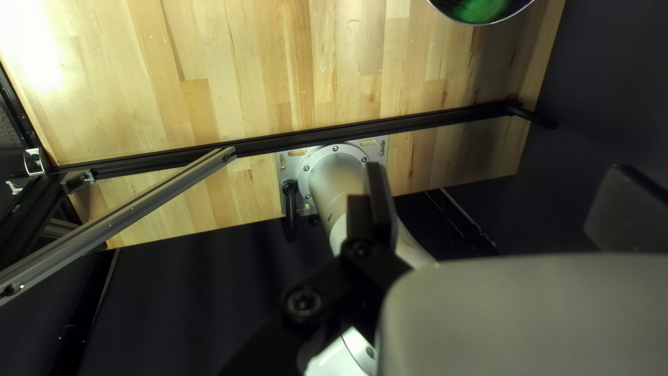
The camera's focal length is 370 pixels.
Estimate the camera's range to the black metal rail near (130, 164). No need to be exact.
Around 508 mm.
